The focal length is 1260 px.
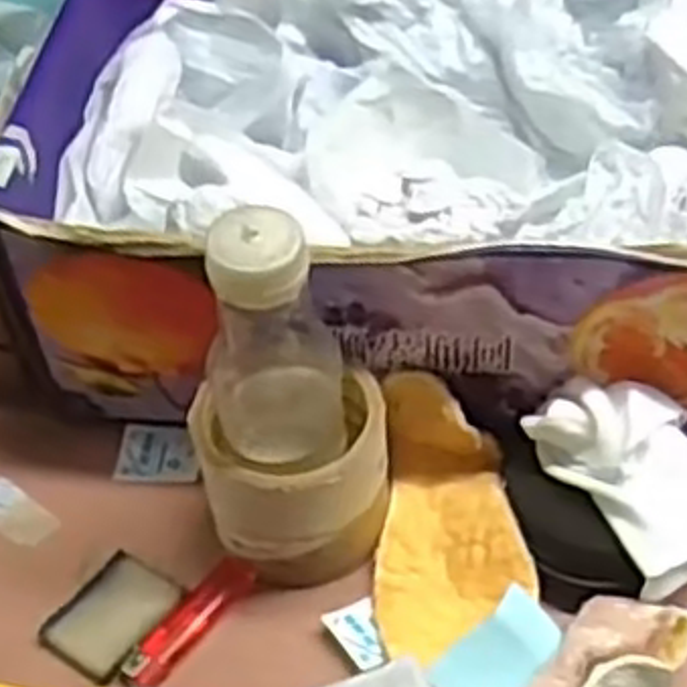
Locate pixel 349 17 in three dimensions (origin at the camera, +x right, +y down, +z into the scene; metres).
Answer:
(0.004, -0.177, 0.704)

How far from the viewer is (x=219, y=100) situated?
0.72 metres

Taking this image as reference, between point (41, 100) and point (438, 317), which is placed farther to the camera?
point (41, 100)

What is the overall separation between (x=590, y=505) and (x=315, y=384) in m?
0.14

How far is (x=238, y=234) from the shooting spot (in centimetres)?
50.1

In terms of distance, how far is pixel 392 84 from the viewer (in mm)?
654

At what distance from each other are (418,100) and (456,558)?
23.7 centimetres

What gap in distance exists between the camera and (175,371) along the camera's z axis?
0.65 meters

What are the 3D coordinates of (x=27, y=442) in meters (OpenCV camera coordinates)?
(-0.171, 0.054, 0.685)

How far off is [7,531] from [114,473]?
63 millimetres

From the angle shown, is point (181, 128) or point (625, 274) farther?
point (181, 128)

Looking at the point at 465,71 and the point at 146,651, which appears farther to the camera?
the point at 465,71

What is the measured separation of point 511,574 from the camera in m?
0.58

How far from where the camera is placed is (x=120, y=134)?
67.5 centimetres

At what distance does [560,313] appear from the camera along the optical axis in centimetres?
57.8

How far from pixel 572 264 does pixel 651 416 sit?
0.08m

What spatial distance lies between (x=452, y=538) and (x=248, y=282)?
0.18 metres

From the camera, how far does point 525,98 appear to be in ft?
2.31

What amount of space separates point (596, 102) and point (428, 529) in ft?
0.81

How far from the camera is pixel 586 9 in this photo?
0.77 metres

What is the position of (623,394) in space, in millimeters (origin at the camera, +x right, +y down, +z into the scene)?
(131, 24, 584)
